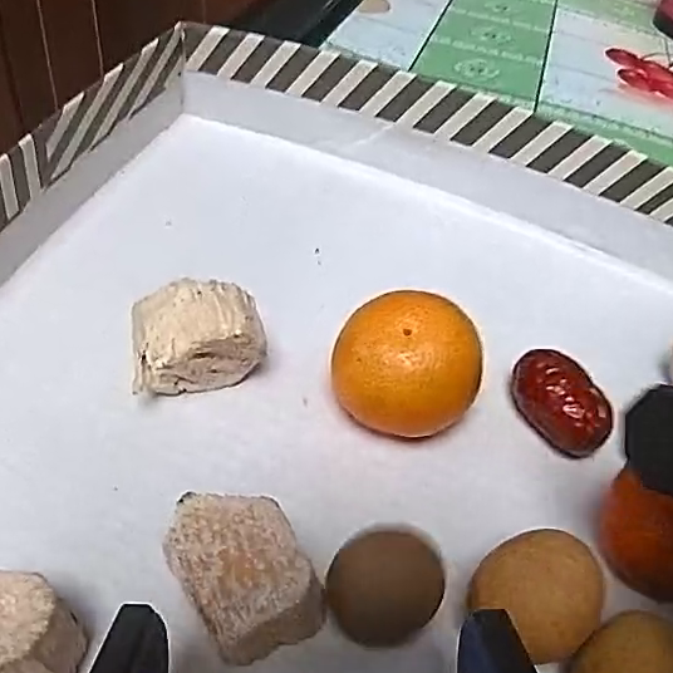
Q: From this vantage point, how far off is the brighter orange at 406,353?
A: 162 millimeters
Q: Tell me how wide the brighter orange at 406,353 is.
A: 33 millimeters
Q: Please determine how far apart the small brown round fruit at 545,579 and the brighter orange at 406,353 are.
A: 56 millimeters
